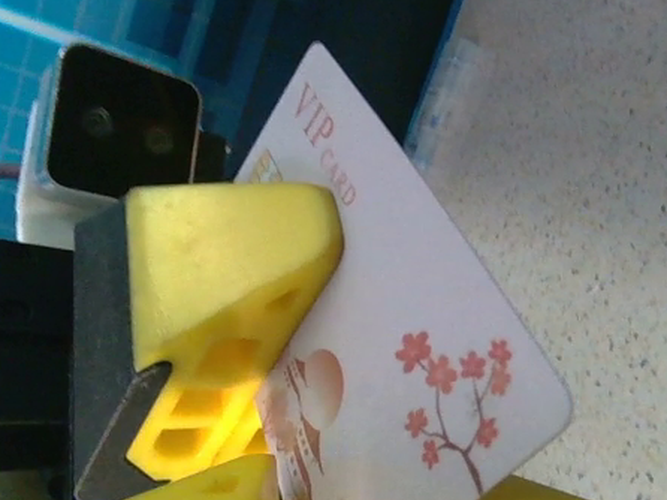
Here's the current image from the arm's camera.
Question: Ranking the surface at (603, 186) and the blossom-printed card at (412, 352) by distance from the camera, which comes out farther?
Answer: The surface at (603, 186)

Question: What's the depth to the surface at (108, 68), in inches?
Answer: ~6.5 in

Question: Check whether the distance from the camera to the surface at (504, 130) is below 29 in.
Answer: Yes

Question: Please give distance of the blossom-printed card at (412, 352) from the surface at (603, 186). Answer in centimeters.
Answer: ~25.8 cm

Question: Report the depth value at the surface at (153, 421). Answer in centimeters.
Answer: ~9.7 cm

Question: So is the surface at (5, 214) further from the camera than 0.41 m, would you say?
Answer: Yes

